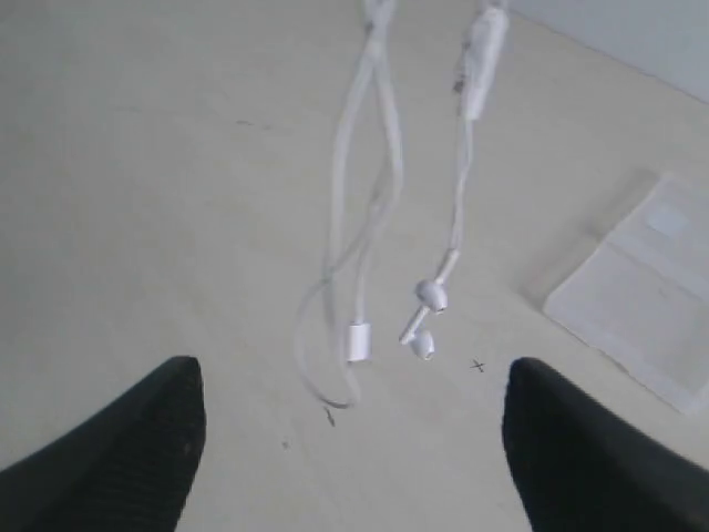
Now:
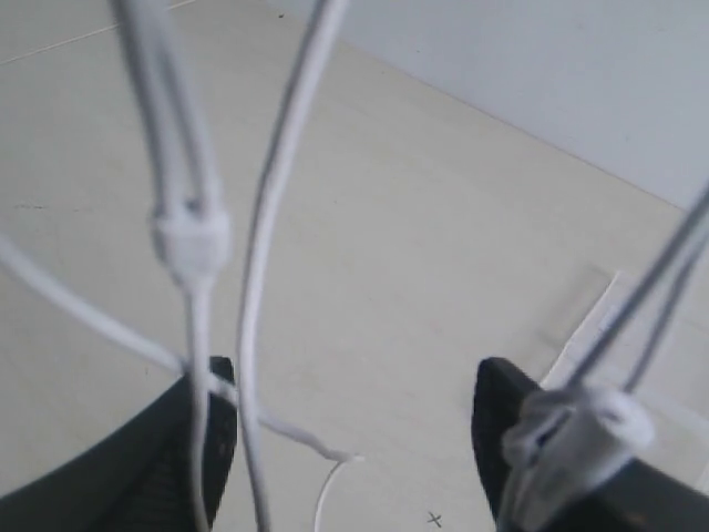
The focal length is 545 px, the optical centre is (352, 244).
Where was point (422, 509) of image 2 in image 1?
[468, 357]
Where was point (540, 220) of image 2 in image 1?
[595, 128]
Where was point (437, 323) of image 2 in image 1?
[488, 215]
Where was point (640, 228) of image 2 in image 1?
[695, 137]
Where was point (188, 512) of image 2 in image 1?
on the gripper
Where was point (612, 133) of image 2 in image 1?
[673, 43]
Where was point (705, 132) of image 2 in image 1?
out of view
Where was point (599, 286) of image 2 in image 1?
[648, 187]
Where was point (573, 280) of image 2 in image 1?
[622, 182]
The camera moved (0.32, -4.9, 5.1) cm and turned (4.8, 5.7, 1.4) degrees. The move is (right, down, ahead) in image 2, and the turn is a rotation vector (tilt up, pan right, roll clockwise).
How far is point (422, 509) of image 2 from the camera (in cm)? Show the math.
Same point in image 1: (468, 357)
Lens distortion: small
Without the rotation = (468, 357) rotated by (-4.8, -5.7, -1.4) degrees = (417, 401)
Disparity in y = 401 − 509 = -108 px
Pixels from centre = 401 − 244 = 157 px
Depth = (focal length × move down − pixels from centre × move ahead) ÷ disparity = (545 × (-4.9) − 157 × 5.1) ÷ (-108) = (-2670.5 − 800.7) ÷ (-108) = -3471.2 ÷ (-108) = 32.1 cm
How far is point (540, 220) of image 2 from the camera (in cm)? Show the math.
Same point in image 1: (595, 128)
Lens distortion: small
Without the rotation = (595, 128) rotated by (-4.8, -5.7, -1.4) degrees = (527, 174)
Disparity in y = 174 − 220 = -46 px
Pixels from centre = 174 − 244 = -70 px
Depth = (focal length × move down − pixels from centre × move ahead) ÷ disparity = (545 × (-4.9) − (-70) × 5.1) ÷ (-46) = (-2670.5 − (-357)) ÷ (-46) = -2313.5 ÷ (-46) = 50.3 cm
